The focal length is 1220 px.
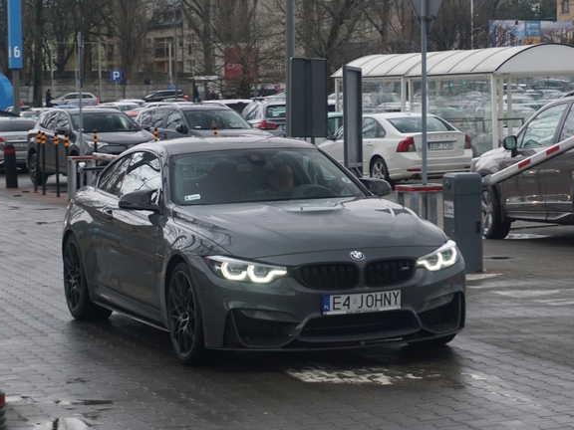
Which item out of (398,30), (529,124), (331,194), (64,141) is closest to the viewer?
(331,194)

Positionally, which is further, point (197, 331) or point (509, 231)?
point (509, 231)

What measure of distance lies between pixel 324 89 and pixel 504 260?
316cm

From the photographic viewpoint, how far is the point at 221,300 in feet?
23.8

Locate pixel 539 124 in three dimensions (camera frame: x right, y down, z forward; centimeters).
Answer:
(312, -112, 1509)

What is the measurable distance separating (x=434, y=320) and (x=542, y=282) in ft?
13.2

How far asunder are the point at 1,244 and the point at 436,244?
9.55 metres

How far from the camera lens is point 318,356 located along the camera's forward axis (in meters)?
7.96

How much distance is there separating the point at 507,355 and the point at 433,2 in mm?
5471

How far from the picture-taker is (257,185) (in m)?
8.48

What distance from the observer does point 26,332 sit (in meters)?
9.22

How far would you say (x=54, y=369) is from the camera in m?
7.77

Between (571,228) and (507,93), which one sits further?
(507,93)

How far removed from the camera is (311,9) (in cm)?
5112

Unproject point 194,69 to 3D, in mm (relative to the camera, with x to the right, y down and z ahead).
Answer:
(-5197, -8231, 68901)

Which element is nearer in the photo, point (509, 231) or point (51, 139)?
point (509, 231)

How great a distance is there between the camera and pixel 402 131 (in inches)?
957

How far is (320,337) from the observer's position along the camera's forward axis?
287 inches

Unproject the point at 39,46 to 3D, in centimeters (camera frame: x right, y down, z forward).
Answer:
(-1577, -1076, 7789)

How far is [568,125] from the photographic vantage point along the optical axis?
1451 cm

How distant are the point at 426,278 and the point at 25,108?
61747 millimetres

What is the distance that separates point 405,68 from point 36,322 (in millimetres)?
21727

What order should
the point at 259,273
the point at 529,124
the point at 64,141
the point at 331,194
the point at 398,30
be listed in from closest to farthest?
the point at 259,273 < the point at 331,194 < the point at 529,124 < the point at 64,141 < the point at 398,30
